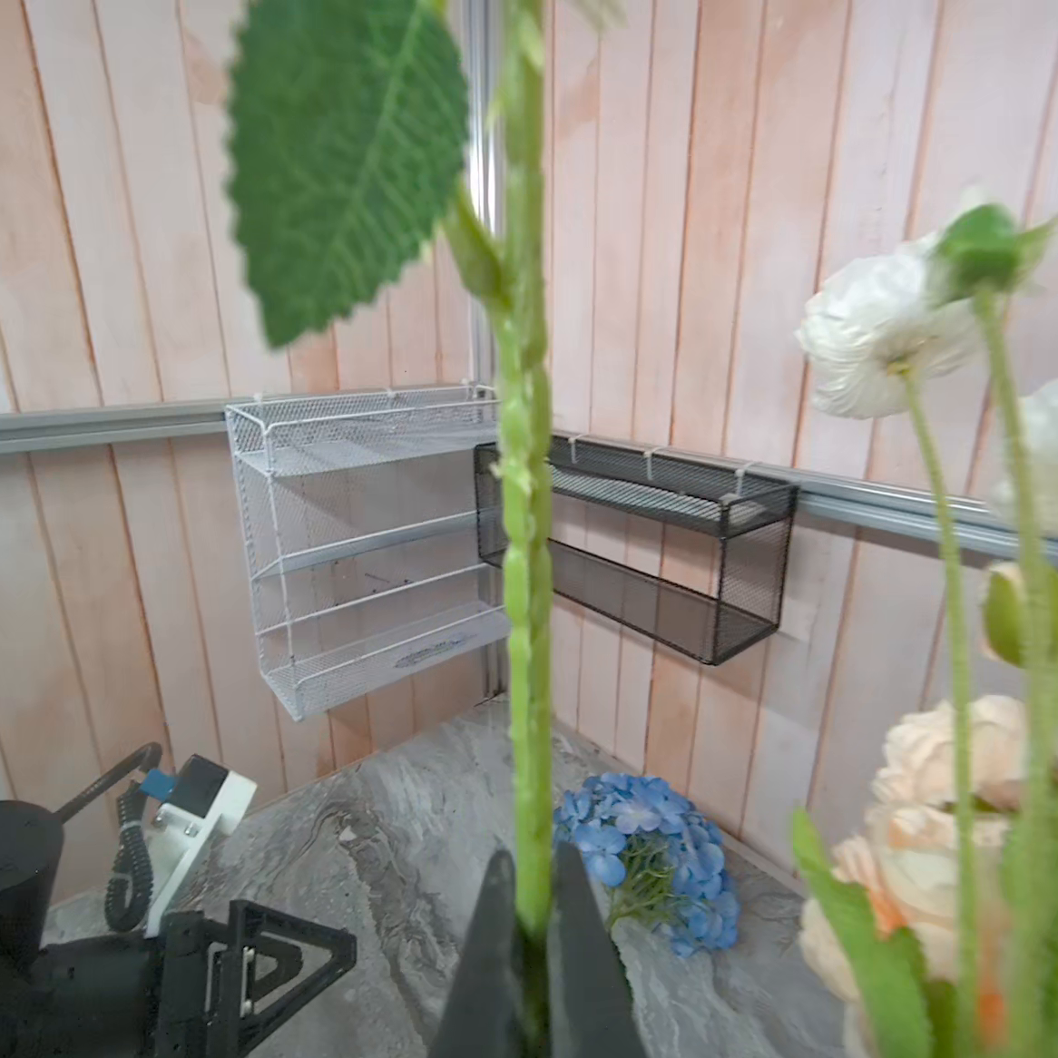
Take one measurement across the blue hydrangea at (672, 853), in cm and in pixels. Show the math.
Actual size ≈ 11.3 cm
Edge pixels: (610, 892), (717, 826)
Size in pixels = sqrt((717 - 610)^2 + (892 - 826)^2) = 126 px
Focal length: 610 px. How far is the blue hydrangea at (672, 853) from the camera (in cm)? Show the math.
Distance = focal length * actual size / size in pixels = 610 * 11.3 / 126 = 54.7 cm
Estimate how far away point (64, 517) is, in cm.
59.2
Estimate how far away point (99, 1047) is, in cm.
29.7
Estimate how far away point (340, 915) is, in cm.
58.2
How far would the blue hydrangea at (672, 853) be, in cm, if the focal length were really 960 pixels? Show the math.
Distance = focal length * actual size / size in pixels = 960 * 11.3 / 126 = 86.1 cm
